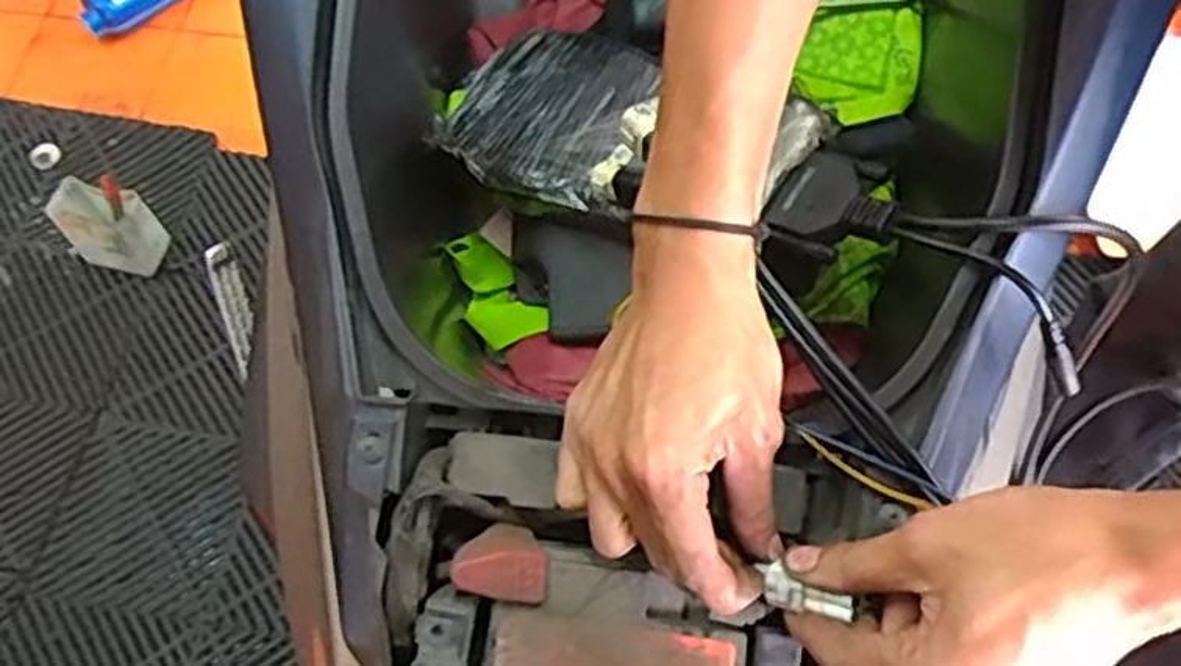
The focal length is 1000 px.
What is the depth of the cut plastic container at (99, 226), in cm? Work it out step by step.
Opposite edges: (43, 209), (170, 239)
Physical span ≈ 16.0 cm
Apparent span = √((170 - 43)² + (239 - 209)²) = 130 px
Depth = focal length · physical span / apparent span = 1000 · 16.0 / 130 = 123.1 cm
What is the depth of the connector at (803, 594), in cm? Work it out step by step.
Opposite edges: (754, 566), (854, 617)
Physical span ≈ 4.4 cm
Apparent span = √((854 - 754)² + (617 - 566)²) = 112 px
Depth = focal length · physical span / apparent span = 1000 · 4.4 / 112 = 39.3 cm
